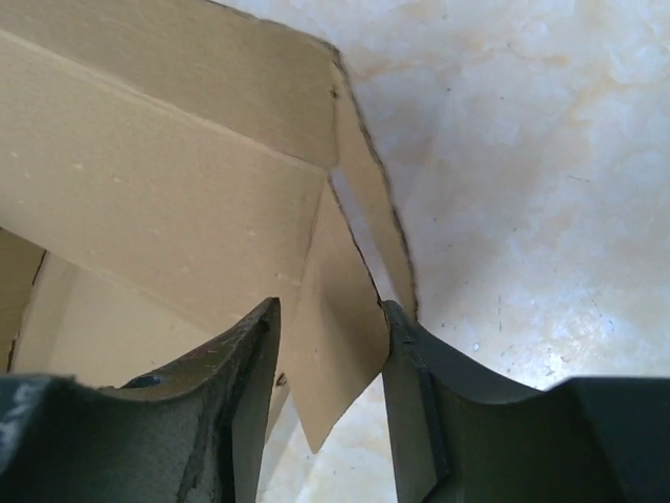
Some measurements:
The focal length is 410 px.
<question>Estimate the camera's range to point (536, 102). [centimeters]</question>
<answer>around 26.5 cm</answer>
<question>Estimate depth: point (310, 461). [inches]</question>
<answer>around 13.1 in</answer>
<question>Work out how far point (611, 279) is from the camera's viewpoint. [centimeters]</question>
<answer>around 25.4 cm</answer>
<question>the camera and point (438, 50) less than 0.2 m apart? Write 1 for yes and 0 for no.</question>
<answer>0</answer>
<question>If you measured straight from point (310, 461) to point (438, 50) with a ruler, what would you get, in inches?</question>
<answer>around 13.0 in</answer>
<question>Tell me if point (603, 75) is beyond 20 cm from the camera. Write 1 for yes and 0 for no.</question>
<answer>1</answer>
